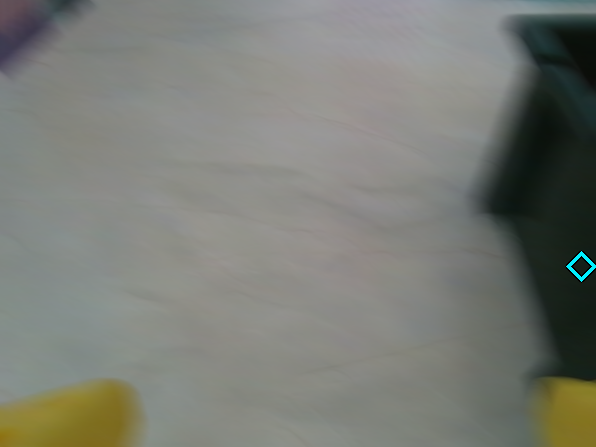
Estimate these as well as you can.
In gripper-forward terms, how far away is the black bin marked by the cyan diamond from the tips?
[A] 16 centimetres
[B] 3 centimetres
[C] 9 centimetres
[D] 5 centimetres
[D] 5 centimetres
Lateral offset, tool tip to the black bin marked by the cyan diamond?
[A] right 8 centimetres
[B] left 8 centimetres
[A] right 8 centimetres
